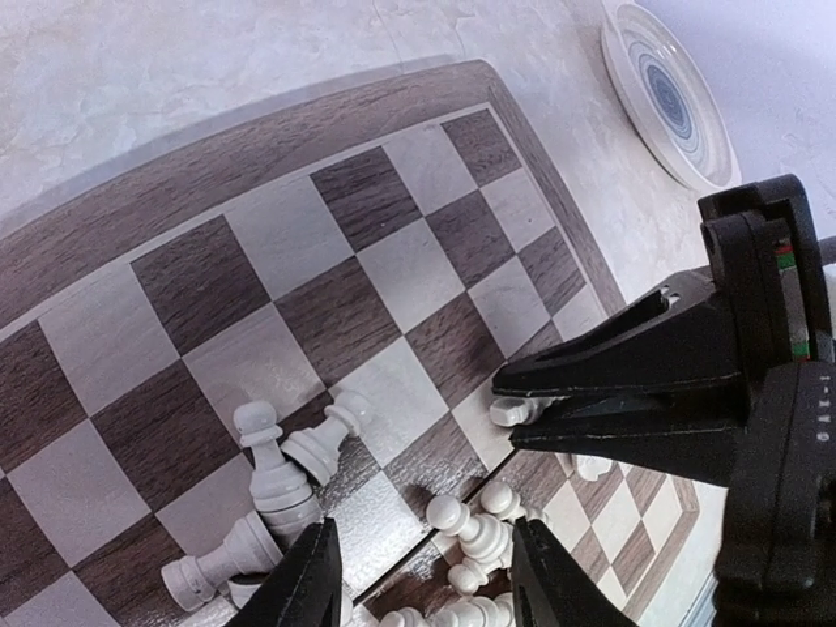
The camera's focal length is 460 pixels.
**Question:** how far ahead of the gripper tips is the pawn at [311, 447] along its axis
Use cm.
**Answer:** 2.3cm

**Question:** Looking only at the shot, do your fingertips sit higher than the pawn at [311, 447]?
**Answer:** no

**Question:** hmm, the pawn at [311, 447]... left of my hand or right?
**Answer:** left

